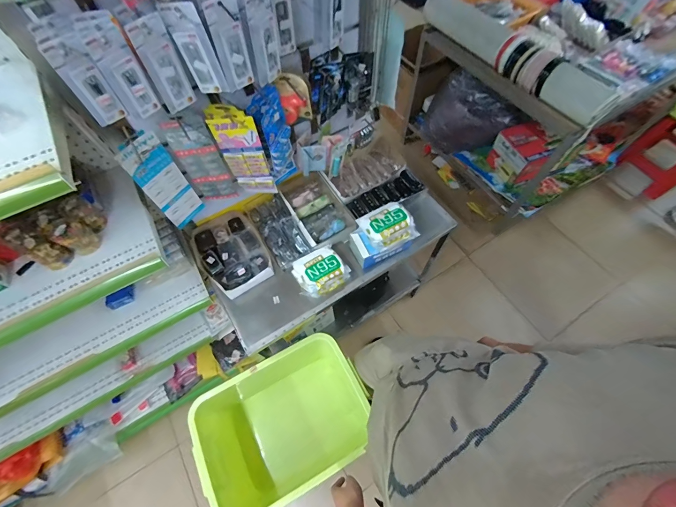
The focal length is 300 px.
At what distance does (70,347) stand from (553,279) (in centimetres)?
234.5

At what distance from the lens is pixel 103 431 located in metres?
1.33

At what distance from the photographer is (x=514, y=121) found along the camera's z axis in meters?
1.78

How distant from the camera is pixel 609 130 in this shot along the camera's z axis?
200.5 centimetres

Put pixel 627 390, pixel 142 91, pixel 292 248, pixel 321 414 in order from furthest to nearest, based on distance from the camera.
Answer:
pixel 321 414 > pixel 292 248 > pixel 142 91 > pixel 627 390

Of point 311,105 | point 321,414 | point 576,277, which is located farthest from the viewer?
point 576,277

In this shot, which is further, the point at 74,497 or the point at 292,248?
the point at 74,497

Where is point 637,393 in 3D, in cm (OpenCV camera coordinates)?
(22.1, 10.3, 22.4)

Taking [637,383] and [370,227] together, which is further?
[370,227]

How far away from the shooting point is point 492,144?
1.89 metres

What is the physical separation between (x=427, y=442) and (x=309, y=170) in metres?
0.83

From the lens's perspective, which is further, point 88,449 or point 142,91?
point 88,449

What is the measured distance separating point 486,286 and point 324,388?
44.14 inches

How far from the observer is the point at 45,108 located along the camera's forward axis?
521 mm

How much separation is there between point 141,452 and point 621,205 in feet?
10.77

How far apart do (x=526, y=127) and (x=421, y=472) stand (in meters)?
2.02

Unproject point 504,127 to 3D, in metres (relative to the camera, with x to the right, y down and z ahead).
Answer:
(0.992, -0.751, 1.810)

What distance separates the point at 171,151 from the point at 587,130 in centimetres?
160.2

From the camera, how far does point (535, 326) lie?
1.66 meters

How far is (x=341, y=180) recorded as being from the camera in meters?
1.11

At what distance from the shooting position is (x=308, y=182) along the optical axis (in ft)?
3.73

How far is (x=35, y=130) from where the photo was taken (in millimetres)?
494

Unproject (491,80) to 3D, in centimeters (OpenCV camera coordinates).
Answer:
(78.1, -87.8, 153.8)
